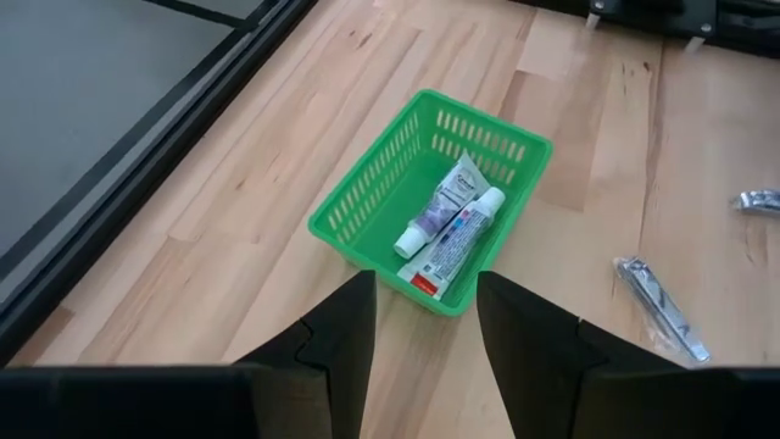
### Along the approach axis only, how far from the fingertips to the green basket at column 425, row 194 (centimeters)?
About 22.0 cm along the axis.

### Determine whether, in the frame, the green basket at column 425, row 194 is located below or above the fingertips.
In the frame, the green basket at column 425, row 194 is above the fingertips.

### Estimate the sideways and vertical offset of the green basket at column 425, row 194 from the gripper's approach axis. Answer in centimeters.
Move the gripper 1.6 cm right and 3.4 cm down.

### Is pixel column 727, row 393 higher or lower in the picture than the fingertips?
In the picture, pixel column 727, row 393 appears lower than the fingertips.

